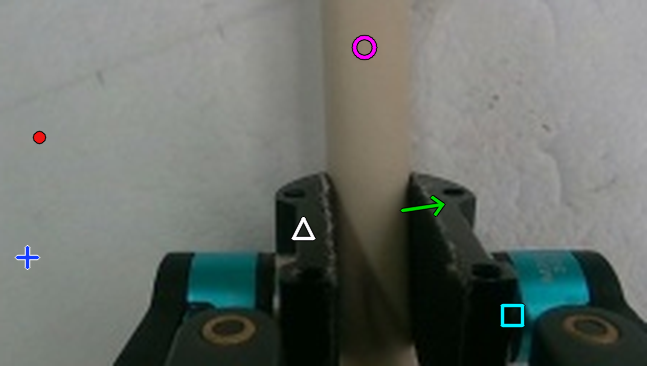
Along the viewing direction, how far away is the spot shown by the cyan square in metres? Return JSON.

{"value_m": 0.070}

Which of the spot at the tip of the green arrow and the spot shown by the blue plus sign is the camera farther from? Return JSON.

{"value": "spot shown by the blue plus sign"}

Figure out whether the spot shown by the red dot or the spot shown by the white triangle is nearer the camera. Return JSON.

{"value": "spot shown by the white triangle"}

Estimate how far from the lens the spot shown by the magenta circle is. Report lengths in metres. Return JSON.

{"value_m": 0.101}

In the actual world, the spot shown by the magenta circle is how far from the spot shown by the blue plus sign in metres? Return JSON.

{"value_m": 0.069}

